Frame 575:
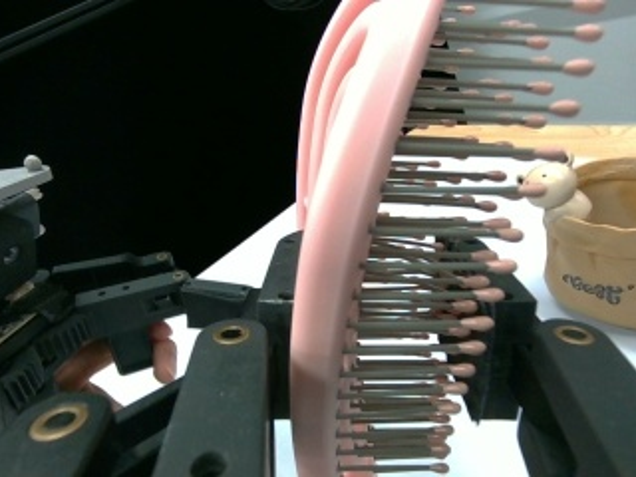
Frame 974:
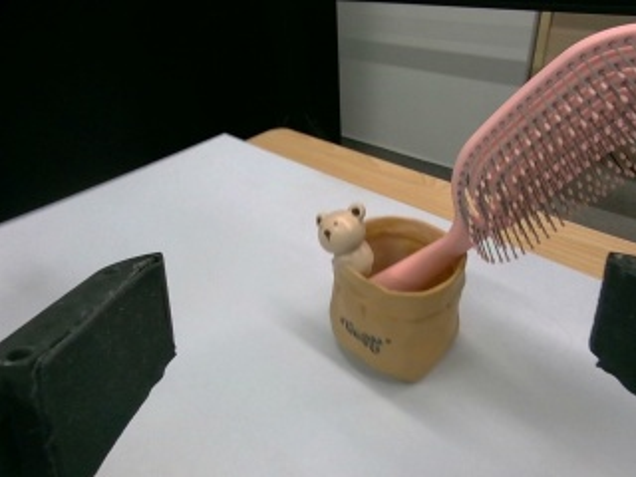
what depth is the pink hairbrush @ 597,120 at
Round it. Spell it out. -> Seventeen centimetres
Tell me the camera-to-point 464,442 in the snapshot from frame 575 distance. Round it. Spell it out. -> Twenty-three centimetres
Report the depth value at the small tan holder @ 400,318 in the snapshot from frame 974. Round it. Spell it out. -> Twenty-three centimetres
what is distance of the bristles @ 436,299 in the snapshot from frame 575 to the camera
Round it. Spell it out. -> Eight centimetres
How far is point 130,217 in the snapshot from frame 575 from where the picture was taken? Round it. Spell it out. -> One hundred sixteen centimetres
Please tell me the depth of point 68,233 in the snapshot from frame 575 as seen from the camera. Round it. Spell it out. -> One hundred eight centimetres
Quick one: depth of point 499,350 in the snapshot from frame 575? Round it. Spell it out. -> Eight centimetres
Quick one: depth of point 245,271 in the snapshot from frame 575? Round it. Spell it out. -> Fifty centimetres
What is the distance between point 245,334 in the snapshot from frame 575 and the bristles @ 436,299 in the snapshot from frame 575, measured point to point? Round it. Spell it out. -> Four centimetres
